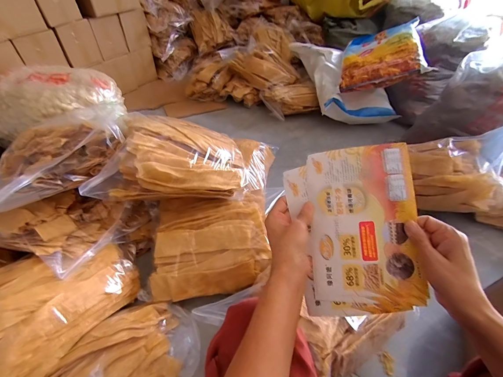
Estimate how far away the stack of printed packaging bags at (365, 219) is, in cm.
36.7
